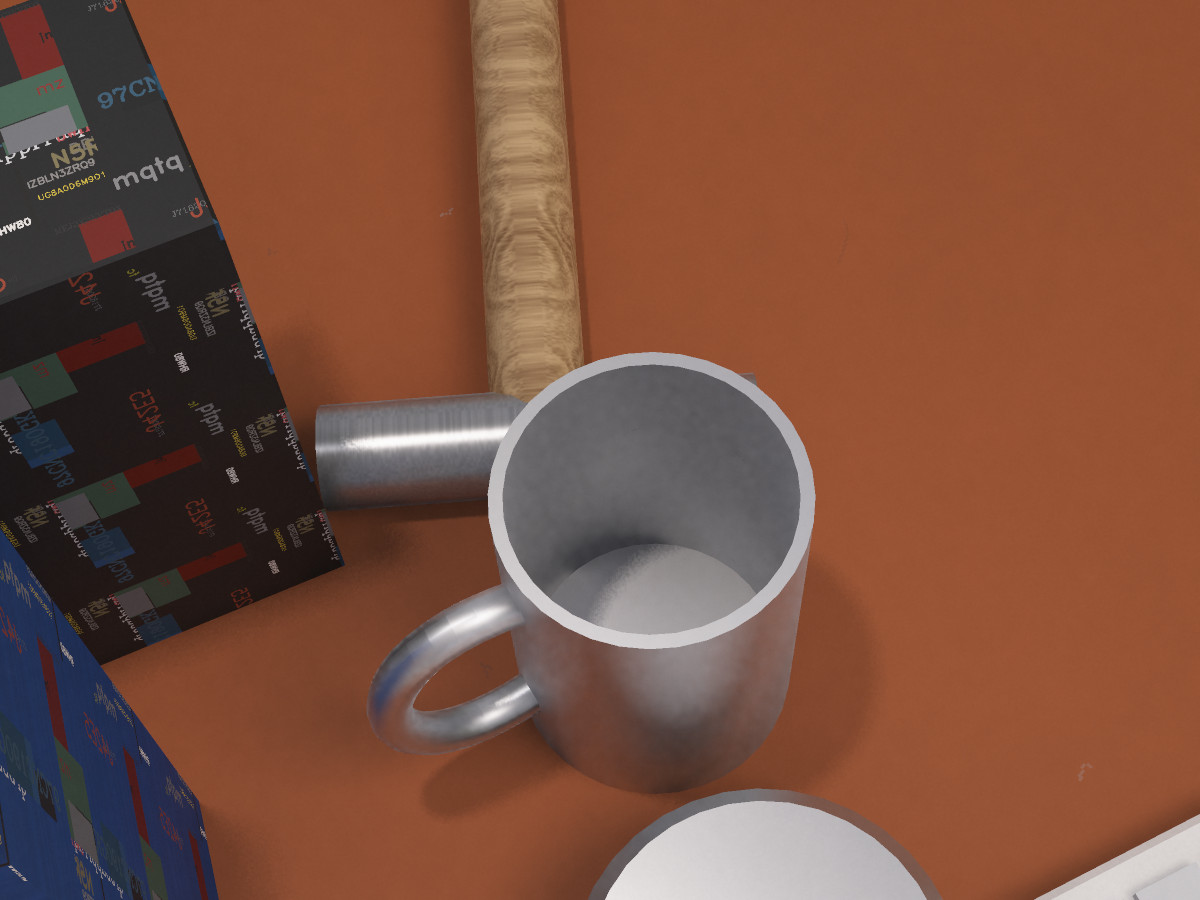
What's the camera depth reading for the spot at pixel x=544, y=46? Answer in m. 0.553
Quick one: depth of the spot at pixel x=301, y=427? Answer in m. 0.528
Estimate the distance between the camera and the mug @ x=636, y=548. Answer in m. 0.505
Checking: how far is the hammer @ x=515, y=286 from my camera right now? Answer in m. 0.516
